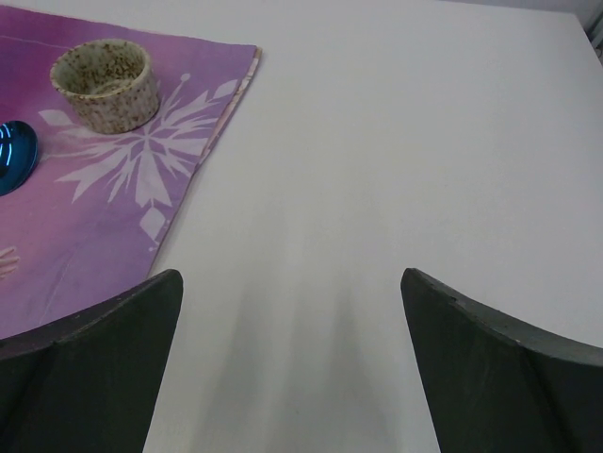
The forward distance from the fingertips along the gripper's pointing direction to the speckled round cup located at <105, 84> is 21.1 centimeters.
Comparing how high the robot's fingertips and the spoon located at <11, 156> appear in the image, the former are lower.
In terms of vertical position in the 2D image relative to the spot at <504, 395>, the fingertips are further up.
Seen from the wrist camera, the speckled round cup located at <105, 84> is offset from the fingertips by 16.1 centimeters left.
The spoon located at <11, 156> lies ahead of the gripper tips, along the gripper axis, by 12.3 centimeters.
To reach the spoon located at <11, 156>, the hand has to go left.
